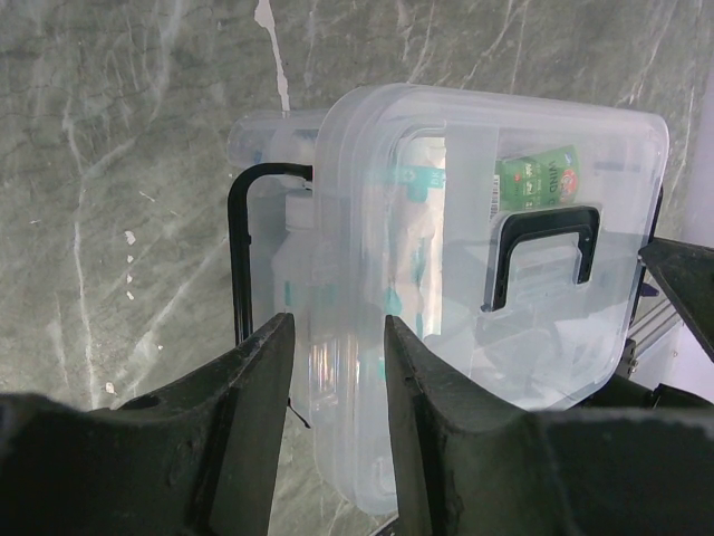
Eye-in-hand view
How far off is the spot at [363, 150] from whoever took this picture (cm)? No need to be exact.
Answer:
About 13 cm.
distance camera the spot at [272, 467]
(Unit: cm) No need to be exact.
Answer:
About 11 cm.
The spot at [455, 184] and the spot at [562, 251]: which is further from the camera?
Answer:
The spot at [562, 251].
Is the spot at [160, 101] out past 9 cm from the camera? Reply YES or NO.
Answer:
YES.
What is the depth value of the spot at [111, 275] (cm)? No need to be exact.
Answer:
About 22 cm.
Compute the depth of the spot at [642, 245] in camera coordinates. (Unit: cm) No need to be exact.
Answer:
About 25 cm.
